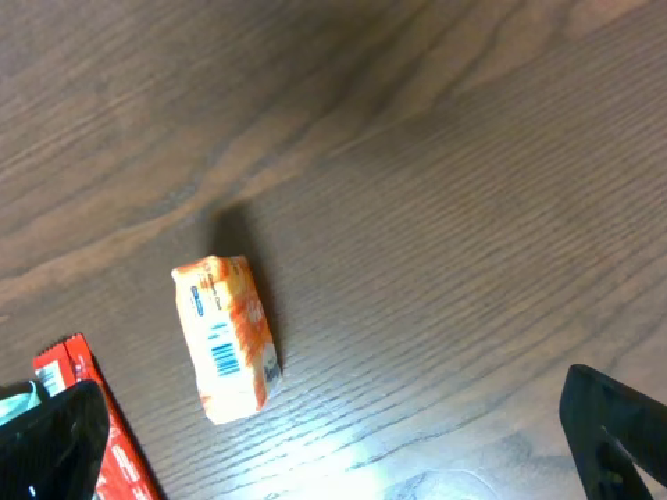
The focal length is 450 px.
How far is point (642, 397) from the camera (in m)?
0.08
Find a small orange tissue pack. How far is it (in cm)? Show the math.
Position in the image: (227, 334)
Edges: (207, 257), (248, 414)
Size in the image = √((248 − 207)² + (414 − 257)²) = 162 px
Real size ≈ 7.4 cm
Depth = focal length × real size ÷ size in the image = 450 × 7.4 ÷ 162 = 20.6 cm
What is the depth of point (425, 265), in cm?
24.9
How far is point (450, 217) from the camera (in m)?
0.25
